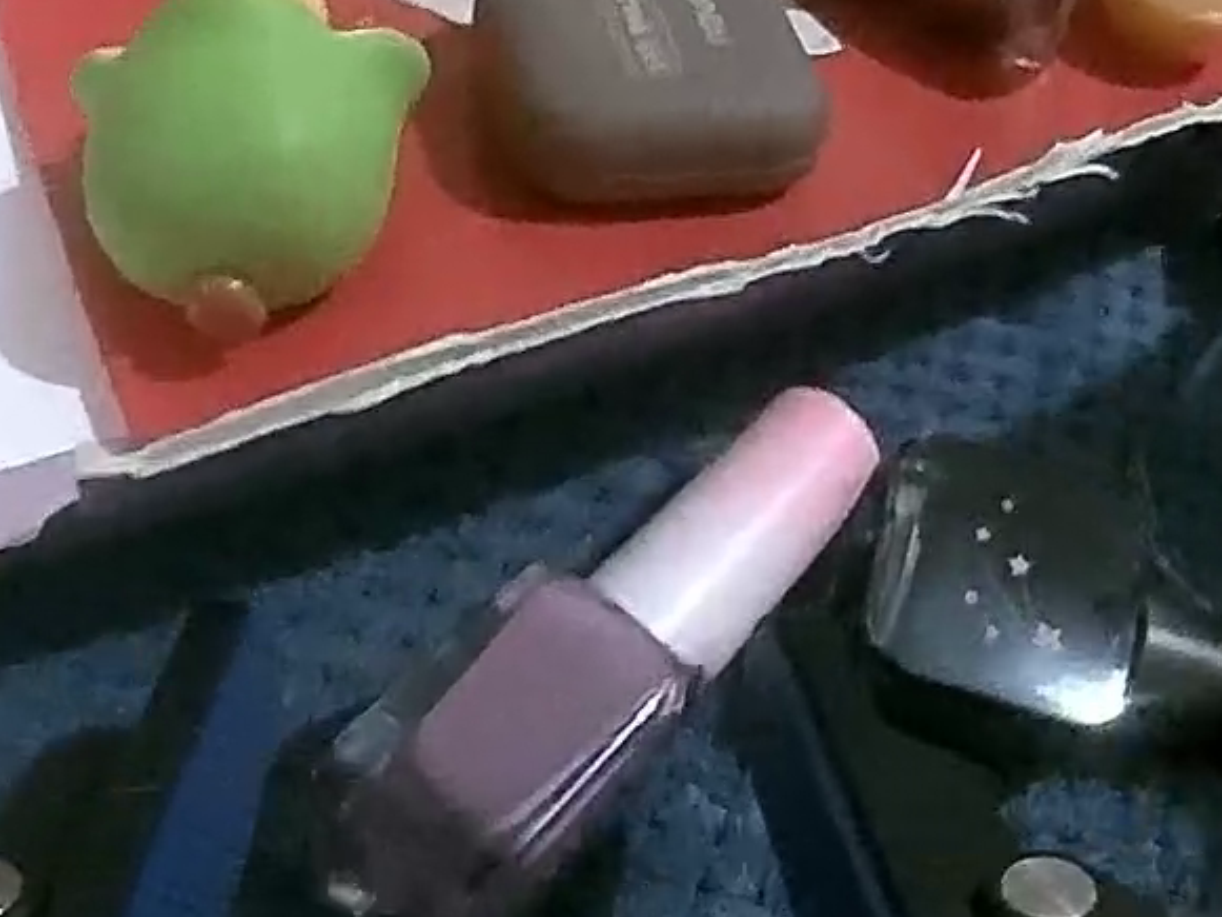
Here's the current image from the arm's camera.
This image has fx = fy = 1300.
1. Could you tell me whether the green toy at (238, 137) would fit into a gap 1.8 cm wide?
No
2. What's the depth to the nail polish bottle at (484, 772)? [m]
0.108 m
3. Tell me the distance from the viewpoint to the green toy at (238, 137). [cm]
15.2 cm
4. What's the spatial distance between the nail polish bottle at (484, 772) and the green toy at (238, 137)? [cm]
8.0 cm
